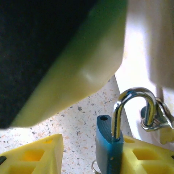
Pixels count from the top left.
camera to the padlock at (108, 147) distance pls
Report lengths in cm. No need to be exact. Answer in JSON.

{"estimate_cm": 6}

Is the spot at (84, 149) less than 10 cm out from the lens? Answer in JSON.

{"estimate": false}

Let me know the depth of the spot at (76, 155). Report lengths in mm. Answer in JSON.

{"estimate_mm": 138}

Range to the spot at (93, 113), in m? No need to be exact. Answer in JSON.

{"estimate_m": 0.13}

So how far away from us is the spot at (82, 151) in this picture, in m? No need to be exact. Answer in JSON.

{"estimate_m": 0.14}

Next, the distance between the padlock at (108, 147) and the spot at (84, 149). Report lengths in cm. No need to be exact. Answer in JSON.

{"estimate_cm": 8}

